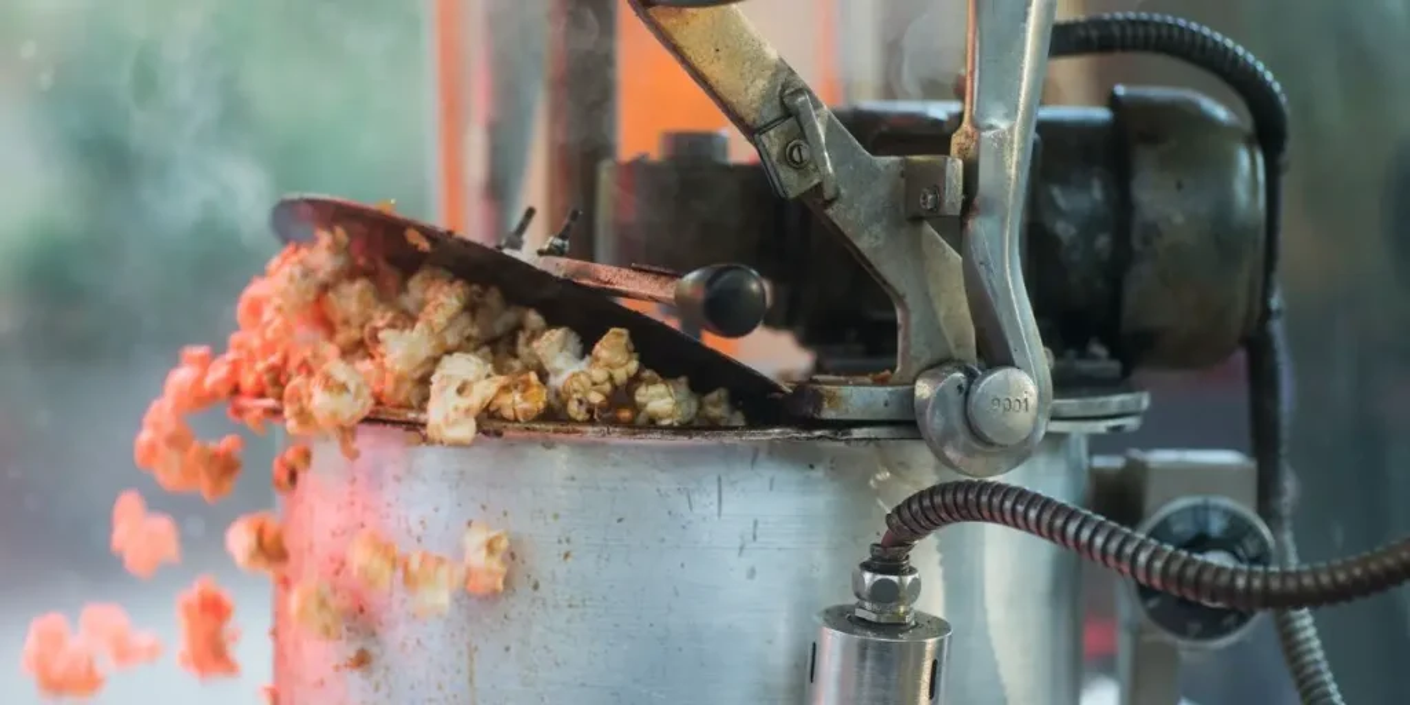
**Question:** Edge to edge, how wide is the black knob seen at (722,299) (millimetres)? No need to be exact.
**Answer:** 24

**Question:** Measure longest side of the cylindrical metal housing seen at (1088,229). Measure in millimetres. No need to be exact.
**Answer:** 269

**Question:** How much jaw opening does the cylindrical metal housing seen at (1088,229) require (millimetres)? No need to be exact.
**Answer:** 109

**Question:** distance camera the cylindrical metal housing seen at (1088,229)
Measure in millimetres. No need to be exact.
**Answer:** 732

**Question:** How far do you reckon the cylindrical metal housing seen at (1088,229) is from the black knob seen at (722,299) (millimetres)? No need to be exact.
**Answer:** 197

